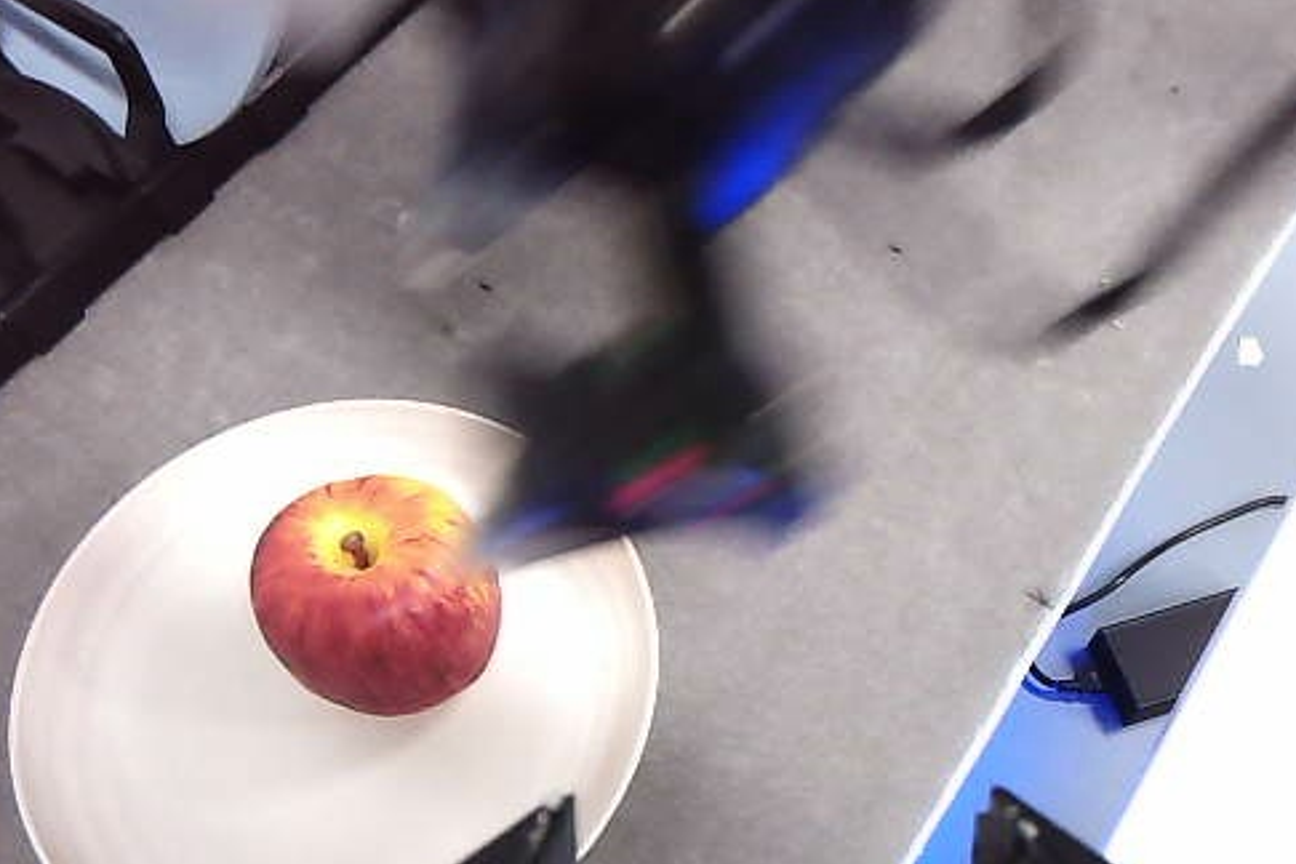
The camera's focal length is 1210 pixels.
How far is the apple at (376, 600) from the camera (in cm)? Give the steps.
True size ≈ 7.1 cm
Edge pixels: (326, 487), (425, 708)
Size in the image = √((425 - 326)² + (708 - 487)²) = 242 px
Depth = focal length × true size / size in the image = 1210 × 7.1 / 242 = 35.5 cm
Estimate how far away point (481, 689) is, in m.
0.41
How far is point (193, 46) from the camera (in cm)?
46.1
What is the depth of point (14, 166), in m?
0.46
